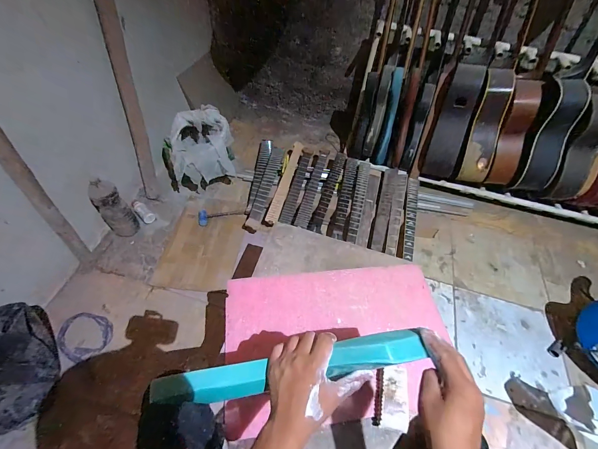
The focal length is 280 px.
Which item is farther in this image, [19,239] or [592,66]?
[592,66]

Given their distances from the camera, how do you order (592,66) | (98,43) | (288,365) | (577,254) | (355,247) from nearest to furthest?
(288,365) → (355,247) → (98,43) → (592,66) → (577,254)

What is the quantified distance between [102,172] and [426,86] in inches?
56.86

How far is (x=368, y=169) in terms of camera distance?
4.841ft

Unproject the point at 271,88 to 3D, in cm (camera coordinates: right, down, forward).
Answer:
(-17.2, -84.2, 176.4)

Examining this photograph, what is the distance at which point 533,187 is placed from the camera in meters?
1.335

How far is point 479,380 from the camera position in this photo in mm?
1011

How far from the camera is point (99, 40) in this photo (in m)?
1.000

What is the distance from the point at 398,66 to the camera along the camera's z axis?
4.171ft

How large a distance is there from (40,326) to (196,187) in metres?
0.762

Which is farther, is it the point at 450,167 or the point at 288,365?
the point at 450,167

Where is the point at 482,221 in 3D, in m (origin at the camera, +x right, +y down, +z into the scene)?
(0.901, -0.017, 1.395)

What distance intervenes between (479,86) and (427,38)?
0.300m

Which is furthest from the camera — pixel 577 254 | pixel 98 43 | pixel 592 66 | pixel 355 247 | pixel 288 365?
pixel 577 254

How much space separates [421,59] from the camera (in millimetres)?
1256

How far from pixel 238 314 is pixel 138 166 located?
98.7cm

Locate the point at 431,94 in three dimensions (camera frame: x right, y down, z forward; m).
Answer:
(0.603, -0.590, 1.290)

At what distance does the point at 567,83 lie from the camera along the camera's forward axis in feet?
3.640

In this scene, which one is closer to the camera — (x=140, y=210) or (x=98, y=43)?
(x=98, y=43)

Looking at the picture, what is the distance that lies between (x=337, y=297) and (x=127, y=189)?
1086 millimetres

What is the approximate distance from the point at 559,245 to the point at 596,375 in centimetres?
60.9

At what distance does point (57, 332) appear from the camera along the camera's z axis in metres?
1.009

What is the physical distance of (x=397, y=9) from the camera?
119.6 cm
